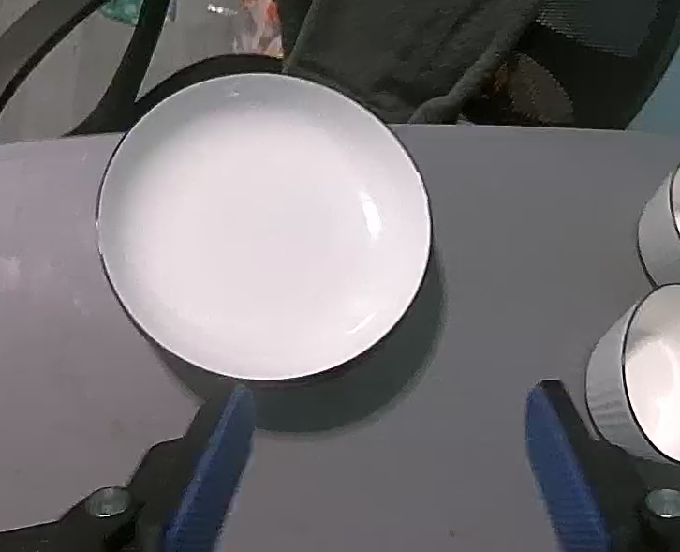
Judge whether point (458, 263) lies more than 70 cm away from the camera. no
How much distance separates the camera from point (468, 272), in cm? 32.9 cm, roughly.
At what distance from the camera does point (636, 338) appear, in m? Maybe 0.320 m.
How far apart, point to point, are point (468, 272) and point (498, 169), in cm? Somewhere around 7.9 cm.
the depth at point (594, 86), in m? I'd say 0.446 m.
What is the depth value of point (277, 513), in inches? Estimated at 10.4 in.
